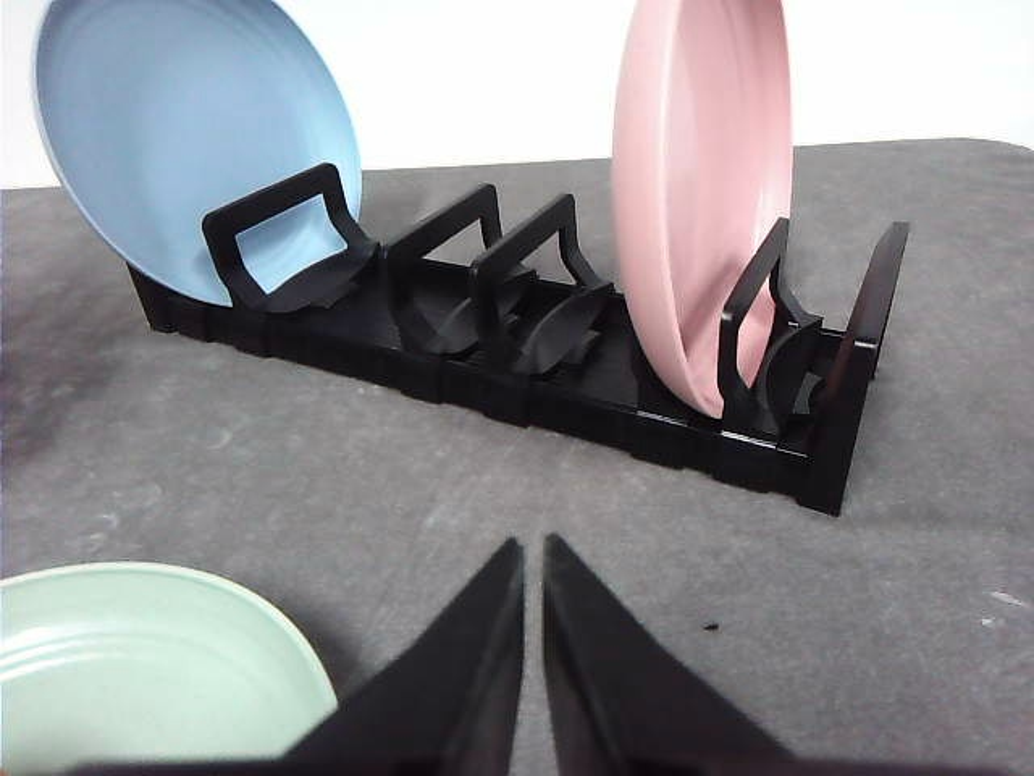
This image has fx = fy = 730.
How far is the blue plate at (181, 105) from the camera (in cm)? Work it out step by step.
True size ≈ 18.7 cm
Edges: (50, 152), (357, 152)
Apparent size = 357 - 50 = 307 px
Distance = focal length × true size / apparent size = 730 × 18.7 / 307 = 44.5 cm
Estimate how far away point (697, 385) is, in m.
0.28
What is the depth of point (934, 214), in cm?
53.5
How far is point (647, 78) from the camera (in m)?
0.22
